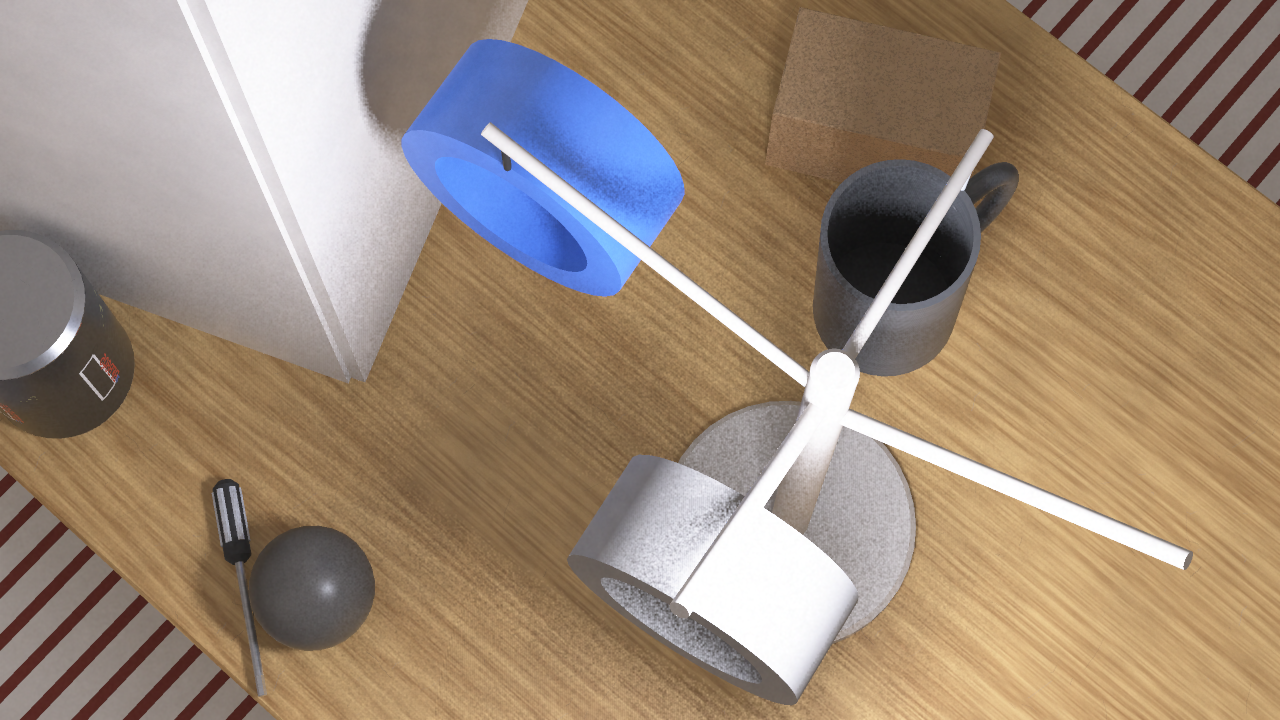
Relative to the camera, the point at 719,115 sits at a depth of 44.1 inches.
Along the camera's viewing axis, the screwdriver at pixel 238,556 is 40.7 inches out.
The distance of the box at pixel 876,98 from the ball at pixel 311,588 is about 14.5 inches.
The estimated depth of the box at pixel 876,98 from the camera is 41.4 inches.
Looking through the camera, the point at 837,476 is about 41.2 inches away.
